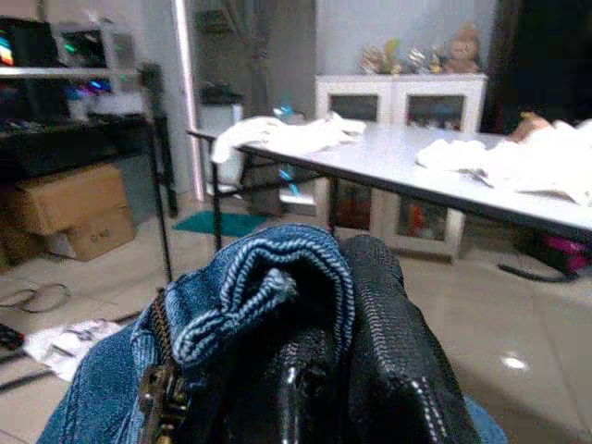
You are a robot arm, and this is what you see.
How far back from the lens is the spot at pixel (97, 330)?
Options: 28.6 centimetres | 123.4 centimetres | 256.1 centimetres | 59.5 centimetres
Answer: 123.4 centimetres
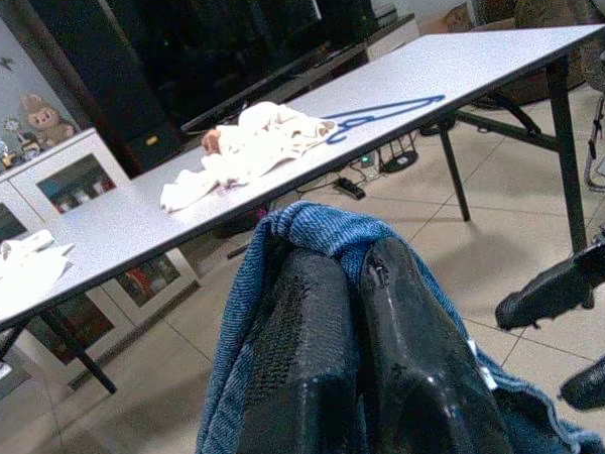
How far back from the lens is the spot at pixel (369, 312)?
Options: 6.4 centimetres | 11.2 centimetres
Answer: 6.4 centimetres
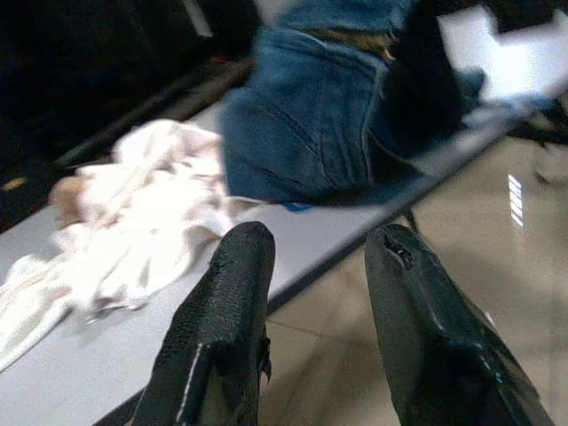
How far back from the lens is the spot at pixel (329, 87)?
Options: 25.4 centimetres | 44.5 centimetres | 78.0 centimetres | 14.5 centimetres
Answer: 25.4 centimetres
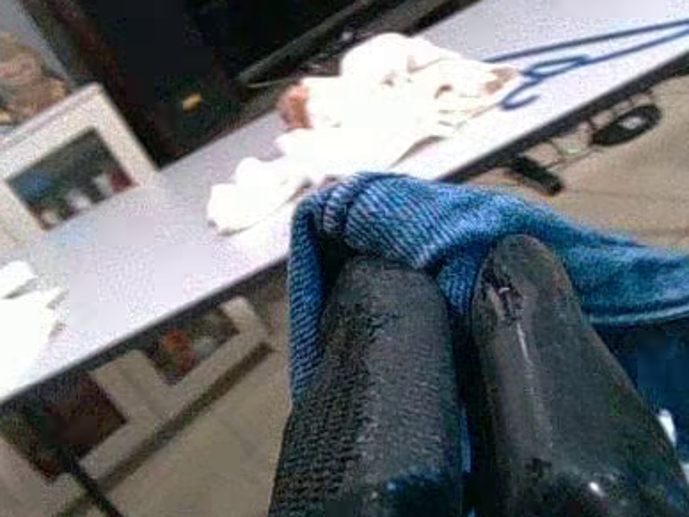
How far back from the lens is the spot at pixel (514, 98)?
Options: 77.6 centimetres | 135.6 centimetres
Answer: 77.6 centimetres
